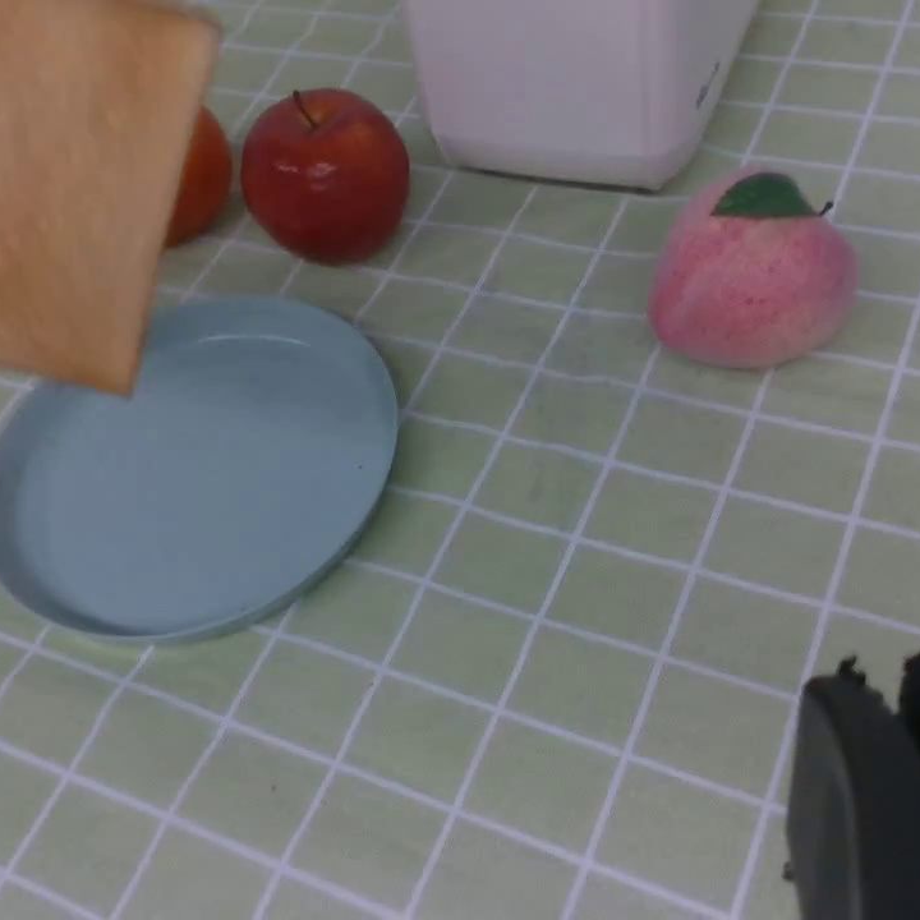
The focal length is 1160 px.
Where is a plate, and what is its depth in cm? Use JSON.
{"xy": [178, 500], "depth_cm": 50.9}
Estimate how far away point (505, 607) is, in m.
0.444
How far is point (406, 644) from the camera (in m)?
0.444
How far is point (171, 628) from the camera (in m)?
0.470
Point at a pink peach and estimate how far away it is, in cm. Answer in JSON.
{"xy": [757, 263], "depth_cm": 43.3}
